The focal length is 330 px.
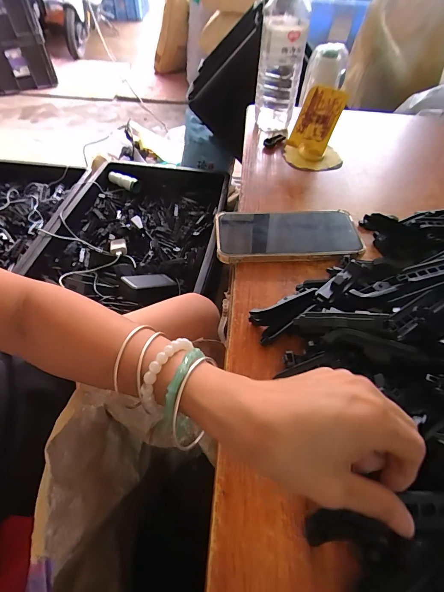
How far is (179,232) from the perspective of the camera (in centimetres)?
93.4

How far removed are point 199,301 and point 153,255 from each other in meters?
0.415

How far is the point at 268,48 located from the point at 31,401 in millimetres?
570

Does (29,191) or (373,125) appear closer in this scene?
(373,125)

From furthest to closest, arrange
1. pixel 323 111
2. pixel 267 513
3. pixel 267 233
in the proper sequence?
pixel 323 111 > pixel 267 233 > pixel 267 513

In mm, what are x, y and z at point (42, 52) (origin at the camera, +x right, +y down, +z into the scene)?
(-1162, -1575, 2154)

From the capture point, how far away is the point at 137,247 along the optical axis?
898 millimetres

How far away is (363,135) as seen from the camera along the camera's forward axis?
2.391 feet

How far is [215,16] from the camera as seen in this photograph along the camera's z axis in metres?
1.635

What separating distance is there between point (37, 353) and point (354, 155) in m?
0.769

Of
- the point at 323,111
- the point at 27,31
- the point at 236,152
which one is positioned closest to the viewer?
the point at 323,111

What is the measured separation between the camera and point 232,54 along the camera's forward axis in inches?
35.01

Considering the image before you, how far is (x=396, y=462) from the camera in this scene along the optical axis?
0.191 meters

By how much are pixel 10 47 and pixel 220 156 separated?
2026 millimetres

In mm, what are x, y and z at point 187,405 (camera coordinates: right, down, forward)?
(-21, 66, 200)

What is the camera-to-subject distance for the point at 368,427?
169mm

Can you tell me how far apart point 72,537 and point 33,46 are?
2775mm

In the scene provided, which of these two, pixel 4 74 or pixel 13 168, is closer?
pixel 13 168

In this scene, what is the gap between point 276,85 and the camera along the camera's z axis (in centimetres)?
54.3

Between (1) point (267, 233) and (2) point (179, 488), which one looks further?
(2) point (179, 488)

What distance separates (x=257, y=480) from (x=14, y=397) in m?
0.270

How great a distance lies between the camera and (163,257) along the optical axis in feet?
2.861

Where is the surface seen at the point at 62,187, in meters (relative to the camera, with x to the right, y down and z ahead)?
(-0.495, -0.335, 1.030)
